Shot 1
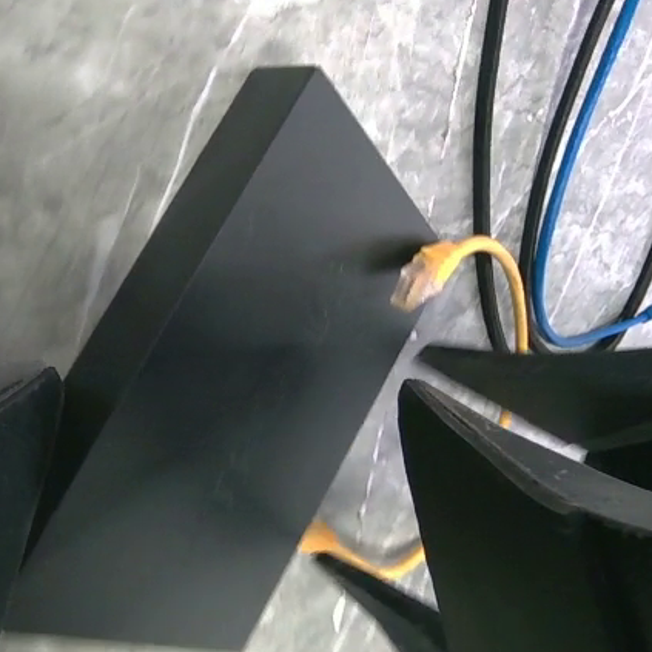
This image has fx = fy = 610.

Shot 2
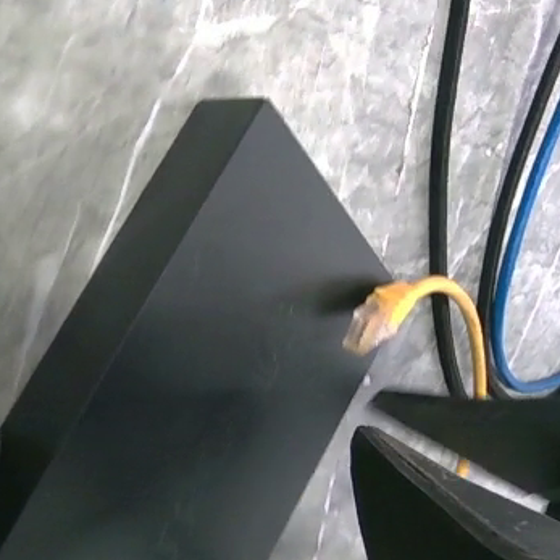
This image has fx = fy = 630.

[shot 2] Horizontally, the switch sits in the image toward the left.
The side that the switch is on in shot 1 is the left.
